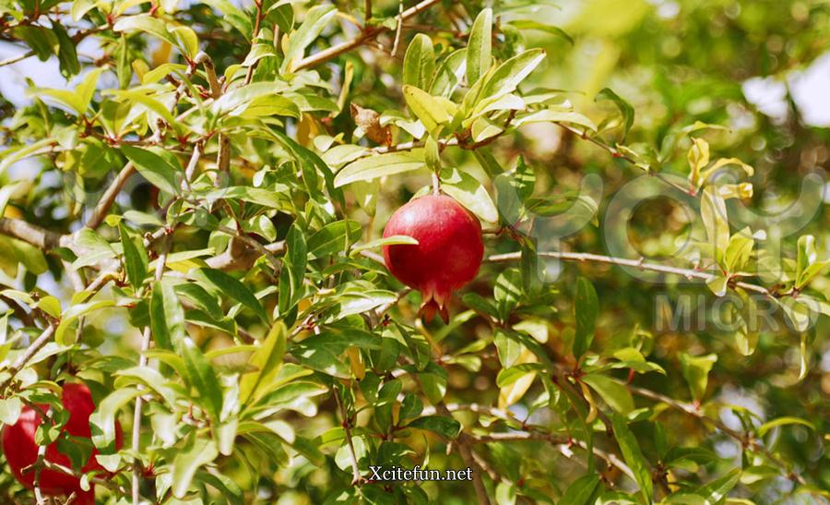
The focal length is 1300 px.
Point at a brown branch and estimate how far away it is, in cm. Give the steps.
Position in the image: (630, 262)
Endpoints: (489, 257), (774, 295)
Apparent span = sqrt((774 - 489)^2 + (295 - 257)^2) = 288 px
Real span: about 23.3 cm
Depth = focal length * real span / apparent span = 1300 * 23.3 / 288 = 105.2 cm
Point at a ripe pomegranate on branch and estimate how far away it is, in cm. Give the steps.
Position in the image: (434, 249)
Endpoints: (432, 195), (444, 321)
Apparent span = sqrt((444 - 432)^2 + (321 - 195)^2) = 127 px
Real span: about 9.0 cm
Depth = focal length * real span / apparent span = 1300 * 9.0 / 127 = 92.1 cm
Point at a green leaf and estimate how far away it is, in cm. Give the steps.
Position in the image: (380, 166)
Endpoints: (335, 177), (423, 156)
Apparent span = sqrt((423 - 335)^2 + (177 - 156)^2) = 90 px
Real span: about 6.6 cm
Depth = focal length * real span / apparent span = 1300 * 6.6 / 90 = 95.3 cm
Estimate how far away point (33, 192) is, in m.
1.308
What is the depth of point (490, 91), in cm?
94.0
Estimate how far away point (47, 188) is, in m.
1.326
